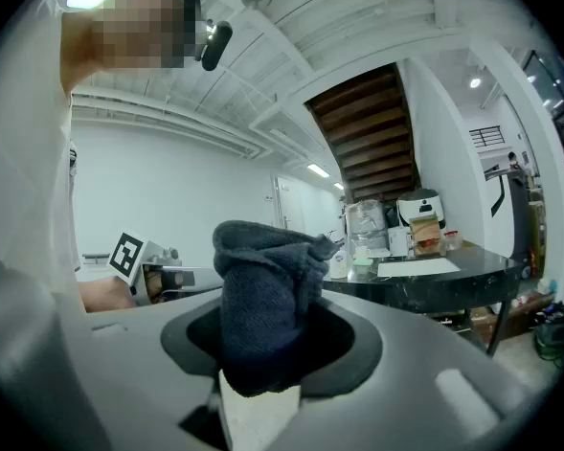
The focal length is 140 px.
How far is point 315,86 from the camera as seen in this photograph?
119.2 cm

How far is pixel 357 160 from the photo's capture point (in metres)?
2.123

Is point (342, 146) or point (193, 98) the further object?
point (342, 146)

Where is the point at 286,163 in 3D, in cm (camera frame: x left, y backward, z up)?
(-11.8, -315.4, 142.7)

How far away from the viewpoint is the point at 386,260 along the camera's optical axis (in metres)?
0.851

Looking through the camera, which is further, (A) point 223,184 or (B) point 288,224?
(B) point 288,224

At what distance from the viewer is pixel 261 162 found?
9.196 feet

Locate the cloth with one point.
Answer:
(262,296)

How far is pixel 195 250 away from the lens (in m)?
1.702

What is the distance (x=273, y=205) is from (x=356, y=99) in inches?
90.35

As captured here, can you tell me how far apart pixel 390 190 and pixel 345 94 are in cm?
189.9

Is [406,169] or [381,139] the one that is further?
[406,169]

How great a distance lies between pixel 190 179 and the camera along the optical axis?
1.699 meters

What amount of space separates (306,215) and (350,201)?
4.312 feet

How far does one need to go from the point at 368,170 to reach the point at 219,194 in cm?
249.3

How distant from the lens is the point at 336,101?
1458 millimetres

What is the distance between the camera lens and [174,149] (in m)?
1.524

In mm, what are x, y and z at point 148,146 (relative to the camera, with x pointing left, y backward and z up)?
(1661, -1255, 968)
